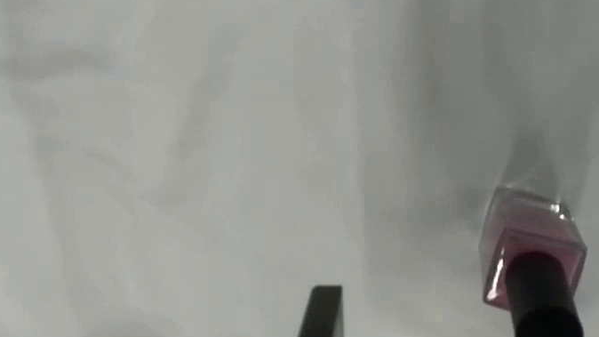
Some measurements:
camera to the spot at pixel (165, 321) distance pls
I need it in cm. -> The camera is 27.6cm from the spot at pixel (165, 321).
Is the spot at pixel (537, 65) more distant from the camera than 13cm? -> yes
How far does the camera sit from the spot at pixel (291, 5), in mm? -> Around 229mm.
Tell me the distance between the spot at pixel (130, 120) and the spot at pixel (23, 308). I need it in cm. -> Around 9.9cm, point to point.
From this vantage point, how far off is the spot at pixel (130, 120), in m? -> Roughly 0.255m from the viewpoint.
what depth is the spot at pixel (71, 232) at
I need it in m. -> Looks like 0.274m.
